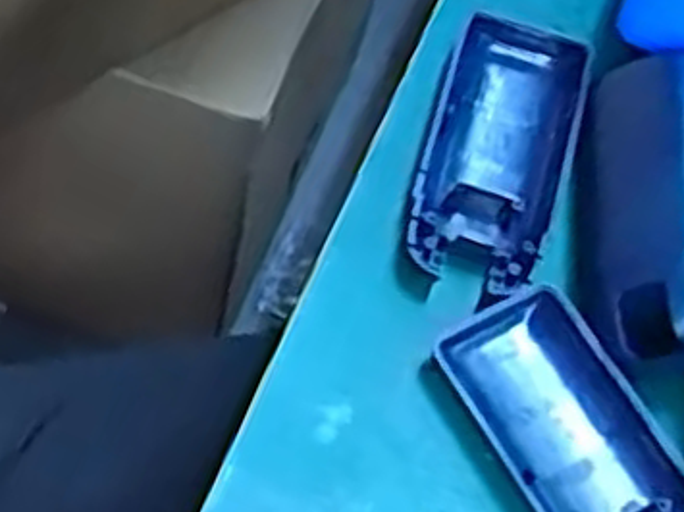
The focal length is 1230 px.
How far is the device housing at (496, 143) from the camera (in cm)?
40.2
